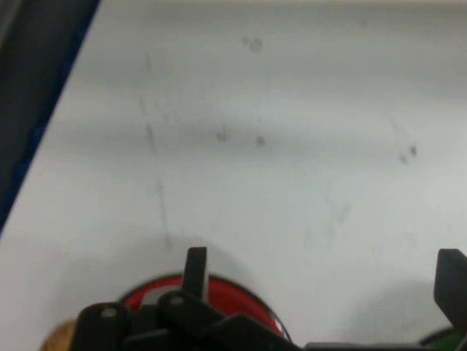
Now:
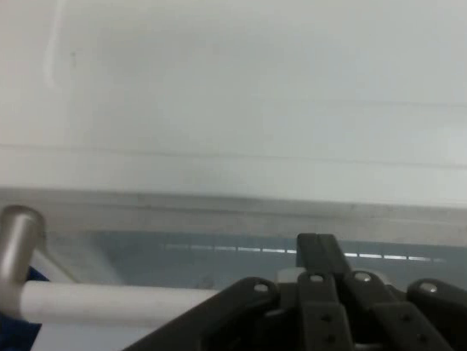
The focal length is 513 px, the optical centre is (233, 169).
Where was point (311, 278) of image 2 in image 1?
on the gripper
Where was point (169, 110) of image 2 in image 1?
out of view
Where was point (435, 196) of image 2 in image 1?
out of view
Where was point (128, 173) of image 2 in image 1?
out of view
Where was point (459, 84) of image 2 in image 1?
out of view
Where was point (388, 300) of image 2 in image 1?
on the gripper
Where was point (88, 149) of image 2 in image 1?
out of view
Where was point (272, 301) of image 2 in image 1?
moved
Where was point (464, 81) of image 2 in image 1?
out of view
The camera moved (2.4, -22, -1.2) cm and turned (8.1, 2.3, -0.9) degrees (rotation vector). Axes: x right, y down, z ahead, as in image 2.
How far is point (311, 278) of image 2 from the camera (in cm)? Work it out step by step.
In image 1: it moves with the camera, so can't triangulate
Estimated depth ~ 13.8 cm
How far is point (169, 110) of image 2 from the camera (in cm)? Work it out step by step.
In image 1: out of view, so can't triangulate
Estimated depth ~ 25.3 cm
